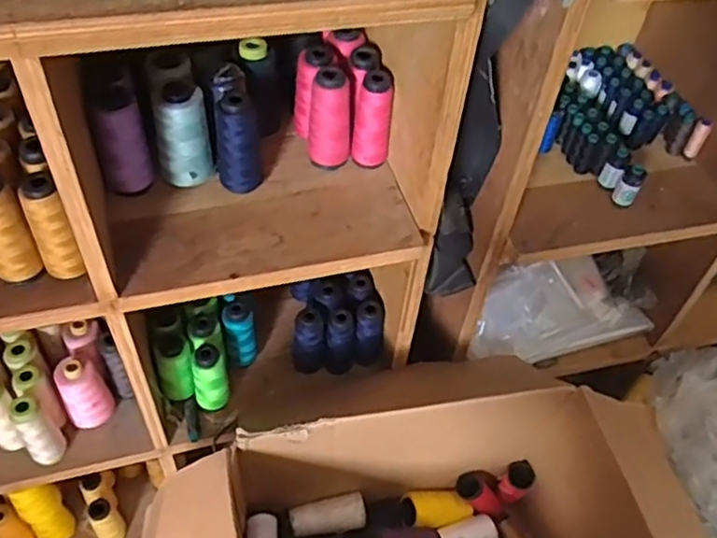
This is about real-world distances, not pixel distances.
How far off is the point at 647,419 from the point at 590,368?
164 mm

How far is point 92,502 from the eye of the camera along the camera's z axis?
1.04 metres

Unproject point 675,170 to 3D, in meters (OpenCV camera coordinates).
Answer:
(0.426, -0.132, 0.899)

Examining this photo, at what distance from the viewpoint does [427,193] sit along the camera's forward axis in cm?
70.2

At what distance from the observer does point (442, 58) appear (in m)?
0.59

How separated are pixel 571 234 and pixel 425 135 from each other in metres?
0.25

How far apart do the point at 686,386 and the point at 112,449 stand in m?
0.82

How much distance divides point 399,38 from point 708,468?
724 mm

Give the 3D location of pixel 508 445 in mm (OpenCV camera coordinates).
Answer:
(219, 258, 979)

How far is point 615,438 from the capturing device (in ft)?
2.58

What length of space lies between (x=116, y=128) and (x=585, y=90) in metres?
0.62

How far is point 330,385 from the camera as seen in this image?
3.172 feet

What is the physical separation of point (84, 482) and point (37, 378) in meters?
0.30

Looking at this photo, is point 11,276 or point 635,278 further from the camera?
point 635,278

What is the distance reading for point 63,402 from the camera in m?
0.85

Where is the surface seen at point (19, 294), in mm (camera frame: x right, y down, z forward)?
(-325, 25, 640)

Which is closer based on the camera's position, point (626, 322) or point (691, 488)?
point (691, 488)

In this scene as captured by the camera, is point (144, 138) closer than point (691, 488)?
Yes

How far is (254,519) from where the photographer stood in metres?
0.89

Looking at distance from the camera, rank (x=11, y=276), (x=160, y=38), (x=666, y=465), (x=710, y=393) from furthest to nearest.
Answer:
(x=710, y=393)
(x=666, y=465)
(x=11, y=276)
(x=160, y=38)

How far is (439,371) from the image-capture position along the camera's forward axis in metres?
0.97

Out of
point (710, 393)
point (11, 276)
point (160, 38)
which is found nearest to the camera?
point (160, 38)

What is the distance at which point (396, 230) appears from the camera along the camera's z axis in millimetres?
726
